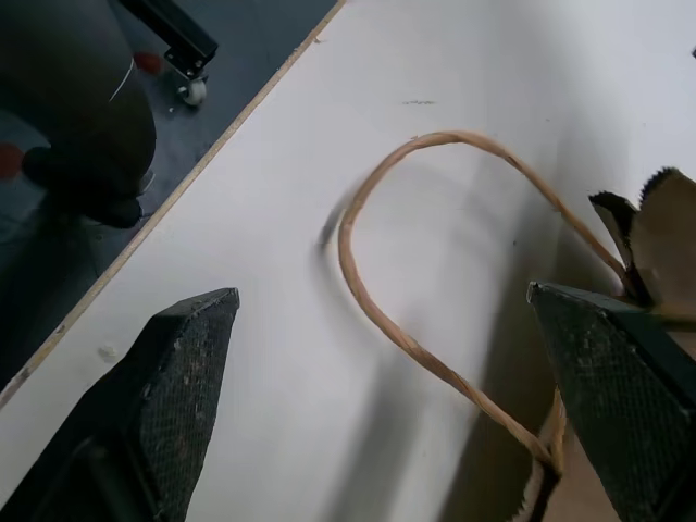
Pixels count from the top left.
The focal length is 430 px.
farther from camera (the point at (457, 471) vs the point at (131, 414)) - the point at (457, 471)
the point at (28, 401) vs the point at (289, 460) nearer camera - the point at (28, 401)
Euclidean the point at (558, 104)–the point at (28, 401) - 0.25 m
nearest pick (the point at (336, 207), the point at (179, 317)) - the point at (179, 317)
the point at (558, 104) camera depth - 0.22 m
